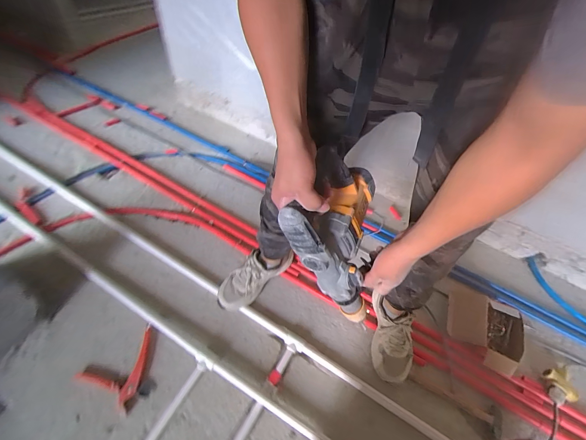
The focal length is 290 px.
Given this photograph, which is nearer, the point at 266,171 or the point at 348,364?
the point at 348,364

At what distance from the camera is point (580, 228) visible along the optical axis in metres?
0.980

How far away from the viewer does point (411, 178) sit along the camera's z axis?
1.277 meters

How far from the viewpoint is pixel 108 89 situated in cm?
159.4

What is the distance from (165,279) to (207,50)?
38.61 inches

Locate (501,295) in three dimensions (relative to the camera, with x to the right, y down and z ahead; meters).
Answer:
(0.779, 0.283, 1.070)

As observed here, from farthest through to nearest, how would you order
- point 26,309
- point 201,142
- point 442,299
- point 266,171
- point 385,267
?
point 201,142
point 266,171
point 442,299
point 26,309
point 385,267

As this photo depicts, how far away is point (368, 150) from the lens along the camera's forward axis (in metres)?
1.068

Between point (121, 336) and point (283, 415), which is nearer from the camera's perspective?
point (283, 415)

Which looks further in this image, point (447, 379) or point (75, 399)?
point (447, 379)

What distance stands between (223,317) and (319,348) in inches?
12.50

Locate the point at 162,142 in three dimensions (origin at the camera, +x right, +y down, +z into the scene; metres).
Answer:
(-0.630, -0.373, 1.381)

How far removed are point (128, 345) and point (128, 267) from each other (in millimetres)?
246

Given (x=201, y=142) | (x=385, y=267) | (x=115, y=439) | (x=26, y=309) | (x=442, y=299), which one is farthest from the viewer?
(x=201, y=142)

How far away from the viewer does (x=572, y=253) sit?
3.480 ft

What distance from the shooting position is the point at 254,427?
73.5cm

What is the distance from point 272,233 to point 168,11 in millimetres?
1068

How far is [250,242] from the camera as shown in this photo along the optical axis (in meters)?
1.148

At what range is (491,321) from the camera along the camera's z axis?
3.034 ft

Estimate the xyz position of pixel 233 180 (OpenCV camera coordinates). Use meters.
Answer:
(-0.264, -0.176, 1.276)

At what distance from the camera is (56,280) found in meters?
0.836

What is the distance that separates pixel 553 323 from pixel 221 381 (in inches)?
45.47

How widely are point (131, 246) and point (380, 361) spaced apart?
89.3 centimetres
